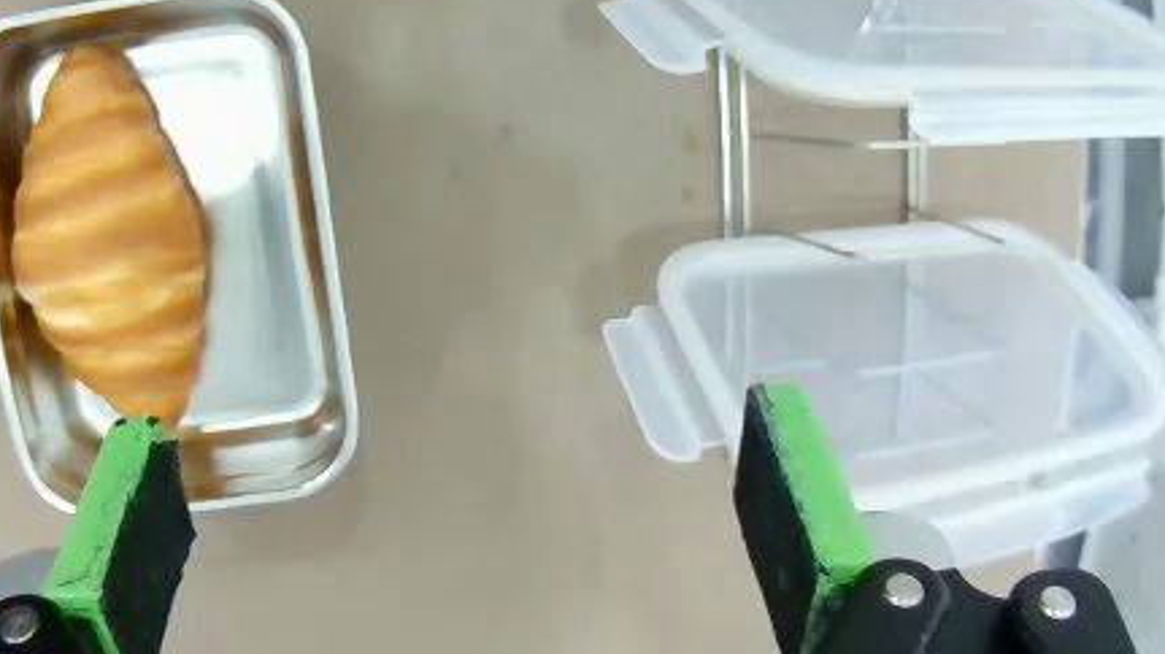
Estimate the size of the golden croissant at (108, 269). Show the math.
True size: about 12.7 cm
Endpoints: (101, 394), (121, 54)
Size in pixels = sqrt((121 - 101)^2 + (394 - 54)^2) = 341 px
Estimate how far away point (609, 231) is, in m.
0.40
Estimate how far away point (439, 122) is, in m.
0.39
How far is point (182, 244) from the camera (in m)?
0.35
